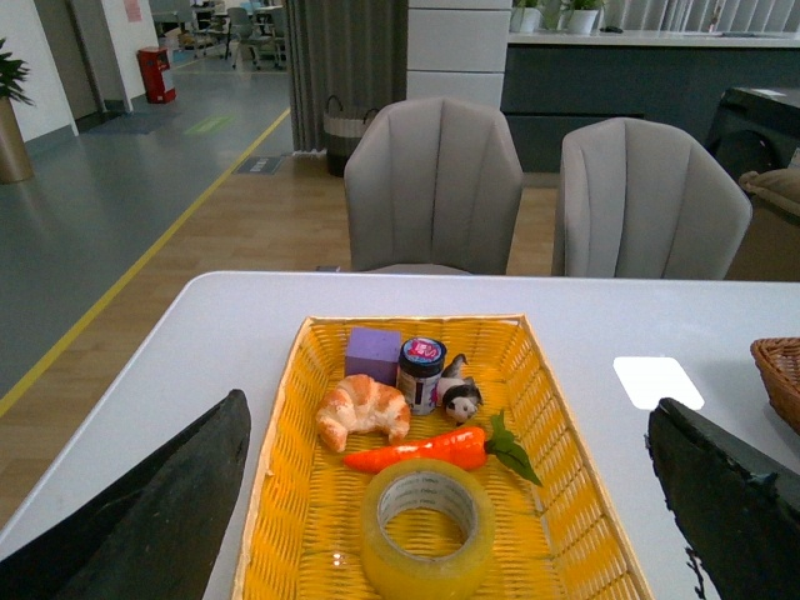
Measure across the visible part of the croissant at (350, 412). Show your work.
True span ≈ 9.3 cm
Edge pixels: (317, 418), (407, 404)
Span in the image = sqrt((407 - 317)^2 + (418 - 404)^2) = 91 px
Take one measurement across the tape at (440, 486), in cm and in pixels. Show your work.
True span ≈ 10.1 cm
Edge pixels: (363, 529), (494, 529)
Span in the image = 494 - 363 = 131 px
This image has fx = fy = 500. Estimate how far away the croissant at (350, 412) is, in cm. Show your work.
Distance = focal length * true span / span in the image = 500 * 9.3 / 91 = 51.1 cm
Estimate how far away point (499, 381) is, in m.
0.60
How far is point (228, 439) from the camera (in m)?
0.09
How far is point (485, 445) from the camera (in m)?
0.48
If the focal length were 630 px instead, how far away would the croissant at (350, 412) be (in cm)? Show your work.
Distance = focal length * true span / span in the image = 630 * 9.3 / 91 = 64.4 cm
